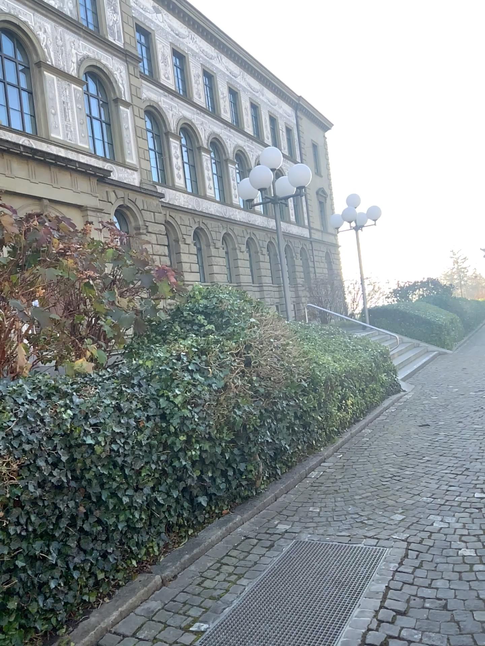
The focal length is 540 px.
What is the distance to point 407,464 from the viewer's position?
4934mm

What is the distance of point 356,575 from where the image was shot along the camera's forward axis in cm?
309

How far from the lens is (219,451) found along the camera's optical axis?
442 centimetres

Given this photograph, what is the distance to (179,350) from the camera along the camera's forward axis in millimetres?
4227

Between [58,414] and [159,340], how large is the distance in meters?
1.58

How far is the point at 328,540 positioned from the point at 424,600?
924 millimetres

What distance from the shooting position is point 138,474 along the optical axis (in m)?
3.42

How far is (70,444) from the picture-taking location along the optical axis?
121 inches

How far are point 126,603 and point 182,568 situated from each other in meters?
0.46

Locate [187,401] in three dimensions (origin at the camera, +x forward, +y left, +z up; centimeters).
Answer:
(416, 42, -66)

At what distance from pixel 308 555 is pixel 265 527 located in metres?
0.58

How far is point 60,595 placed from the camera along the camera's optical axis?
109 inches

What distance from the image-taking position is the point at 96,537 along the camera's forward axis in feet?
10.1

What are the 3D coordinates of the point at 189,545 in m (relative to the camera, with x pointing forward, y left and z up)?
(3.64, 0.35, -1.56)

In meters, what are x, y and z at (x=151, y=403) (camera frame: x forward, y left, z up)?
(3.77, 0.63, -0.62)

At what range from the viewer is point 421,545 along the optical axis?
3.40 metres
